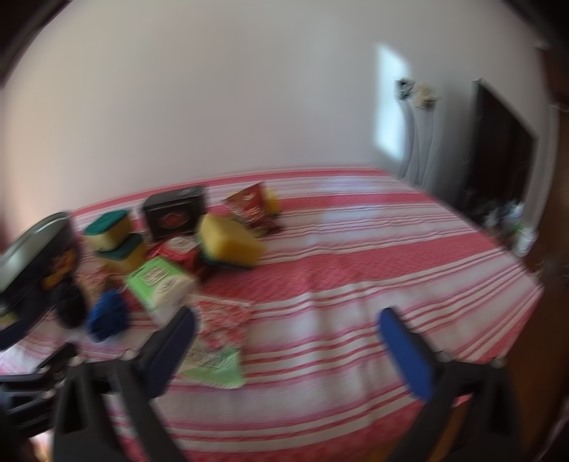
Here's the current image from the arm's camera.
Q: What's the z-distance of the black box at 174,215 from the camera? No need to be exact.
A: roughly 19cm
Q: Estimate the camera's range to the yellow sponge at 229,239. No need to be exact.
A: roughly 14cm
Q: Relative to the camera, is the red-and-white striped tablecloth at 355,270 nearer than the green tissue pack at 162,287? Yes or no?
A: no
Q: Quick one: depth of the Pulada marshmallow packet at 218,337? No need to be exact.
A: roughly 10cm
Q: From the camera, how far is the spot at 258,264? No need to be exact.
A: roughly 17cm
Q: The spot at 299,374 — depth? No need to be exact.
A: roughly 10cm
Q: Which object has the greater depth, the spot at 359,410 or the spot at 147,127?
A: the spot at 147,127
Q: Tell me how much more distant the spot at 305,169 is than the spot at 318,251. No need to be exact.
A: roughly 21cm
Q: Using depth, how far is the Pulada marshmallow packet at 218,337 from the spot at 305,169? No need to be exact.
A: roughly 36cm
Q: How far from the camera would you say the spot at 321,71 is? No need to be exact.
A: roughly 34cm
